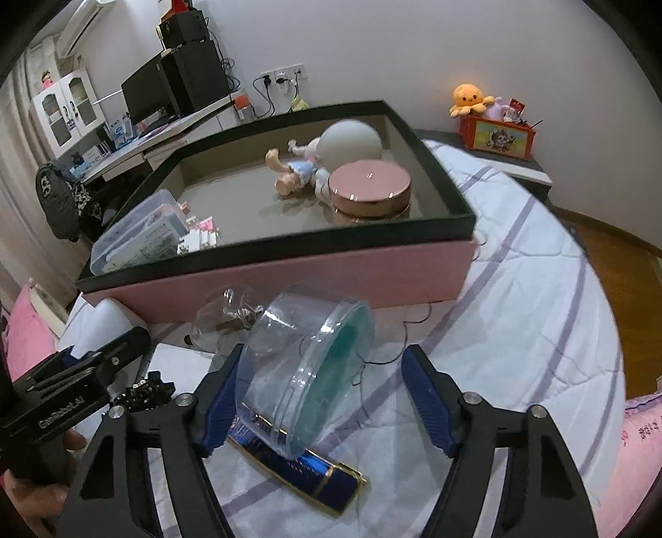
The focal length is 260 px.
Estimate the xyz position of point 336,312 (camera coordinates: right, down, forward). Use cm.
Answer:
(0.4, 1.0, 9.2)

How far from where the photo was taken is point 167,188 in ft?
0.852

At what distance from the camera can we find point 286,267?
11.4 centimetres

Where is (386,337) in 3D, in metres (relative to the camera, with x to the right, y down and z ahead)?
(0.032, 0.028, 0.130)

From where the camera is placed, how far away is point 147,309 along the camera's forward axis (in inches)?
5.81

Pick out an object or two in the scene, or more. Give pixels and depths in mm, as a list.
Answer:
- box (290, 277): 120 mm

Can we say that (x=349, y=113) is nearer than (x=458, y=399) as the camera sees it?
No

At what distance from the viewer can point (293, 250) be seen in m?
0.108

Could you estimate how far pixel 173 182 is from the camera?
0.273 metres

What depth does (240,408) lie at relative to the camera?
86 millimetres

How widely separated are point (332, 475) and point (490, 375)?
89mm

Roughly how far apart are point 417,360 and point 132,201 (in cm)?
29.1

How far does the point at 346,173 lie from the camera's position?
13.2 centimetres

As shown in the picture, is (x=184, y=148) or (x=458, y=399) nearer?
(x=458, y=399)

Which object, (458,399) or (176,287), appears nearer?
(458,399)

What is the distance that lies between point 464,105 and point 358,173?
1.060 metres

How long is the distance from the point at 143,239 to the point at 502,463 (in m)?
0.255

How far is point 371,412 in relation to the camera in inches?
4.25
